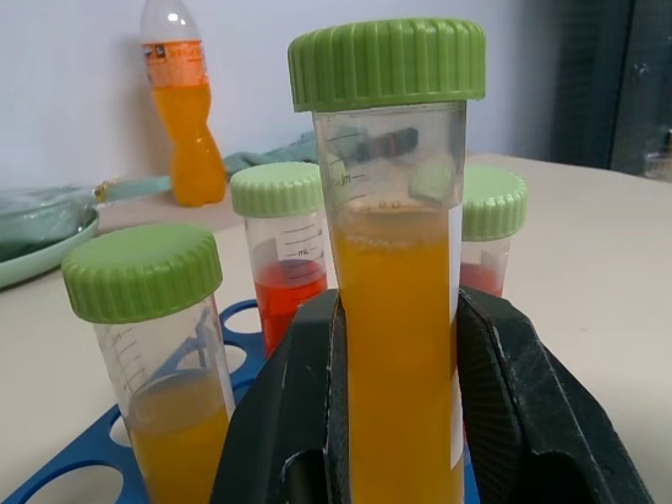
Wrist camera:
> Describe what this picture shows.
A black gripper holds a clear, green-capped tube of orange liquid in front of other capped tubes in a blue rack, with a bottle of orange drink on the table behind.
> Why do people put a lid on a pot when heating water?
A lid keeps heat in, so the water boils sooner.
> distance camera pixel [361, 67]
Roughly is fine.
7 centimeters.
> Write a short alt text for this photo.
Gripper holding a green-capped tube of orange liquid
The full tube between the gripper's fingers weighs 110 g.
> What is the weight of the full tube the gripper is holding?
110 g
